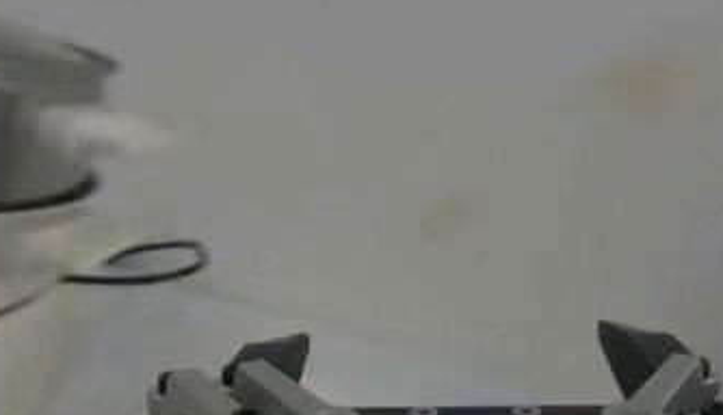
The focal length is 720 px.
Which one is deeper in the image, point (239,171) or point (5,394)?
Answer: point (239,171)
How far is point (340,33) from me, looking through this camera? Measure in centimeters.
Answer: approx. 69.9cm
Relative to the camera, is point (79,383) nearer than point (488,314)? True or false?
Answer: true
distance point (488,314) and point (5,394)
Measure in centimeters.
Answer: approx. 45.7cm
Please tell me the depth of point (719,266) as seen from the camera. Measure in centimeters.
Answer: approx. 70.4cm
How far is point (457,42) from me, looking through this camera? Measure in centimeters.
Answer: approx. 69.1cm
